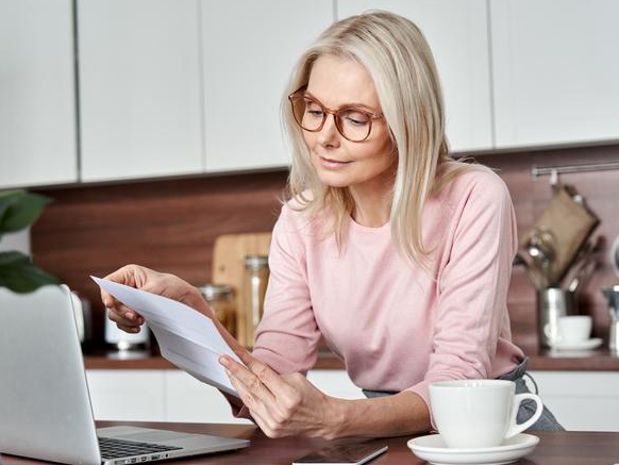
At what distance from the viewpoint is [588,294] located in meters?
3.12

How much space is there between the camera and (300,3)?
3191 millimetres

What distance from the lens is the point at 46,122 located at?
11.7ft

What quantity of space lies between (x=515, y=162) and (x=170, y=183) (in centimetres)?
124

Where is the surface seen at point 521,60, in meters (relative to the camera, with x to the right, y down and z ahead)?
(0.60, -0.48, 2.93)

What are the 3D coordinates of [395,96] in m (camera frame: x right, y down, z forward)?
(0.14, -0.22, 1.69)

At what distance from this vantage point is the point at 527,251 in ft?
10.1

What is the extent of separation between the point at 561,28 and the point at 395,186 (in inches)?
53.6

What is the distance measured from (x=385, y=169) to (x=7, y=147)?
2165mm

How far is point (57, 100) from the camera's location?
3.53 metres

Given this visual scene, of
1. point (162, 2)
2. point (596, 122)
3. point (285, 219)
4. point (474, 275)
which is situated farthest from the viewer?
point (162, 2)

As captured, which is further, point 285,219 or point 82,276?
point 82,276

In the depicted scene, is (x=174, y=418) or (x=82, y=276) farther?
(x=82, y=276)

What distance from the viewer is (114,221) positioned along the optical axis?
3.83 metres

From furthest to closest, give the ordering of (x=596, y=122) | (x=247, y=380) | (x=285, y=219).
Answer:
(x=596, y=122)
(x=285, y=219)
(x=247, y=380)

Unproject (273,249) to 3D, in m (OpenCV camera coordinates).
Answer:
(-0.07, 0.03, 1.91)

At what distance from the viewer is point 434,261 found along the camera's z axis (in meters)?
1.74

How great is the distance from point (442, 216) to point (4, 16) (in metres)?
2.38

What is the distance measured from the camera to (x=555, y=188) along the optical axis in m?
3.15

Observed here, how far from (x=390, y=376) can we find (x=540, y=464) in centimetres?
65

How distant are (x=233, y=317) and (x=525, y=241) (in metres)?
0.98

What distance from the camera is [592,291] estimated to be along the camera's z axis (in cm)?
312

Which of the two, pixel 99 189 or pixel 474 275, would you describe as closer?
pixel 474 275
